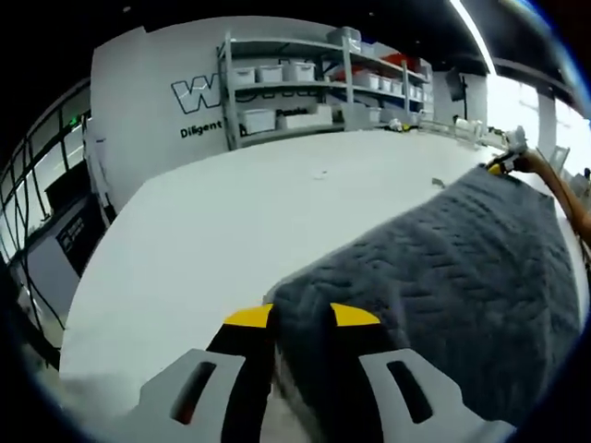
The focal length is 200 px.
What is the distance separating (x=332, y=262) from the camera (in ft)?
0.521

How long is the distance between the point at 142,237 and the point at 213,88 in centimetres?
241.7

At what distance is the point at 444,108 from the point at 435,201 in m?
5.723

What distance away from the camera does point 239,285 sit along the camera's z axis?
0.152 meters

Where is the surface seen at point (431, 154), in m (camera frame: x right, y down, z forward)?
(0.436, -0.218, 0.513)

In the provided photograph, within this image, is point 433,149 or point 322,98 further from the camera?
point 322,98

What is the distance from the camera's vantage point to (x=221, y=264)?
176mm

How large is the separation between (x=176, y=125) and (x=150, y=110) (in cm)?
43.2

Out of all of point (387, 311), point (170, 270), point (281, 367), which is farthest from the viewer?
point (170, 270)

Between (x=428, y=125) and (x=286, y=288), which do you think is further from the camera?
(x=428, y=125)

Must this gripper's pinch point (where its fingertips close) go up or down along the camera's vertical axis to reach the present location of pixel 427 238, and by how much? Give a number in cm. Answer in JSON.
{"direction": "up", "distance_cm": 3.2}

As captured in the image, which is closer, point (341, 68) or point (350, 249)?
point (350, 249)

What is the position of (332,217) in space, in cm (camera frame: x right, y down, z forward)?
(4.0, -0.4, 23.1)

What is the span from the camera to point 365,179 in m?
0.331

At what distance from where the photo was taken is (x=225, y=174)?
17.71 inches

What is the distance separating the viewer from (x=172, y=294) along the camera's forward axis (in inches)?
5.57

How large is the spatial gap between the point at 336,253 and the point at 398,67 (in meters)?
3.832

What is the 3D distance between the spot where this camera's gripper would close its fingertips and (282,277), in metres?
0.035

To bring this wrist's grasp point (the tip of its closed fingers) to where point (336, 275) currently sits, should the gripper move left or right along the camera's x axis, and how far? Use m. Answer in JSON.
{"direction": "right", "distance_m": 0.031}

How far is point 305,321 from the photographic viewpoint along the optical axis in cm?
11.3

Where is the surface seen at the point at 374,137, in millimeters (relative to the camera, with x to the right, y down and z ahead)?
(340, -375, 790)

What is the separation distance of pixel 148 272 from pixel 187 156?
7.721 ft

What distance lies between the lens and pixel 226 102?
6.453ft

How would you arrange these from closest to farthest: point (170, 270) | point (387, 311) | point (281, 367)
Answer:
point (281, 367) < point (387, 311) < point (170, 270)

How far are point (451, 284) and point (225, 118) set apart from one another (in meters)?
2.554

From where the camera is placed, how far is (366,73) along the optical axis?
7.181 ft

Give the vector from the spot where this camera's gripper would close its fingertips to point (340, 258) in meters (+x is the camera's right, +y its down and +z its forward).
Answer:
(0.037, -0.018, 0.037)
